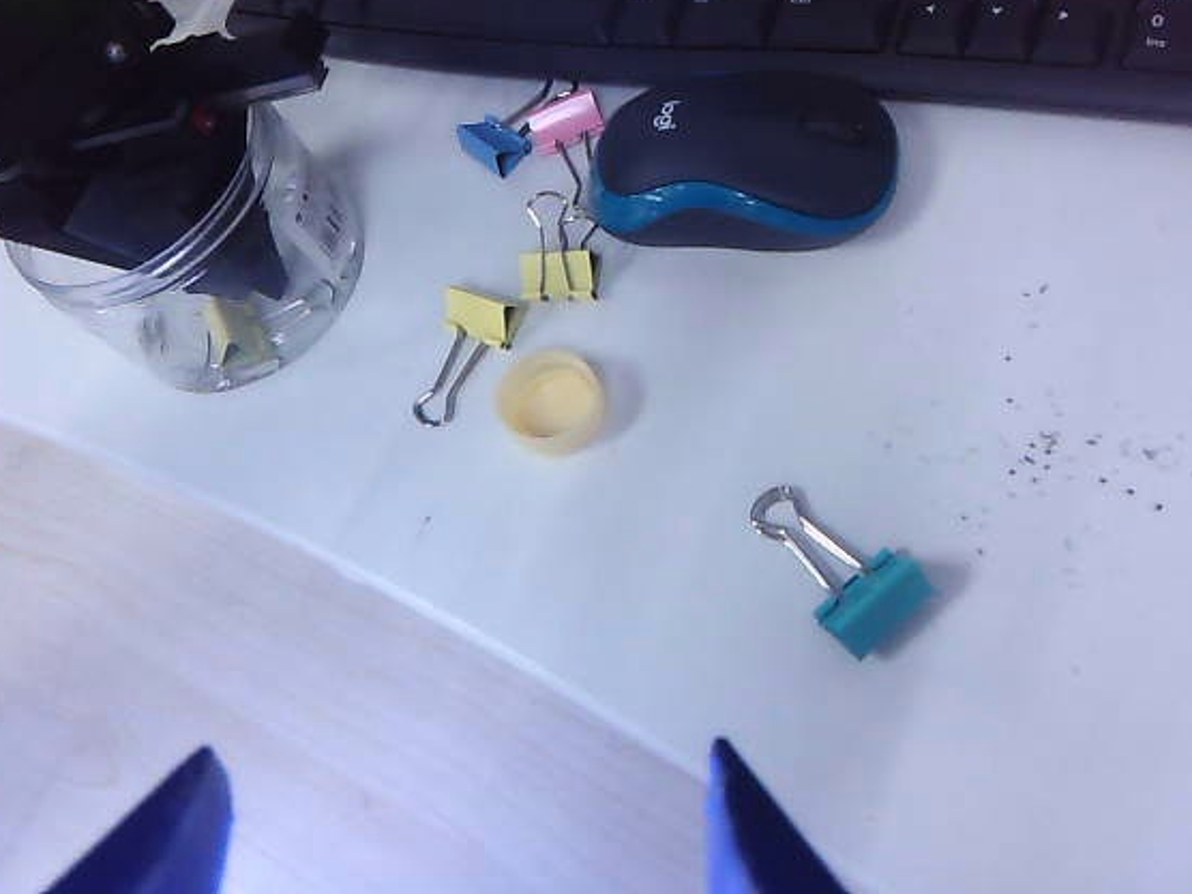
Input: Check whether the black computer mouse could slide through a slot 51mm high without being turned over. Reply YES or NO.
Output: YES
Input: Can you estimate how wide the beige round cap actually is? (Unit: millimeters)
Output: approximately 35mm
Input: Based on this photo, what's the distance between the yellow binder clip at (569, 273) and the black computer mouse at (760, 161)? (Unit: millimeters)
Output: approximately 72mm
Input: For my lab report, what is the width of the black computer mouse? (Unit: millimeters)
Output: approximately 55mm
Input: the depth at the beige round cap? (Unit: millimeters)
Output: approximately 304mm
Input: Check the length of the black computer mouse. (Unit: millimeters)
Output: approximately 92mm
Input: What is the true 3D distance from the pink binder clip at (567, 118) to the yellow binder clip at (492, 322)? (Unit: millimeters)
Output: approximately 87mm
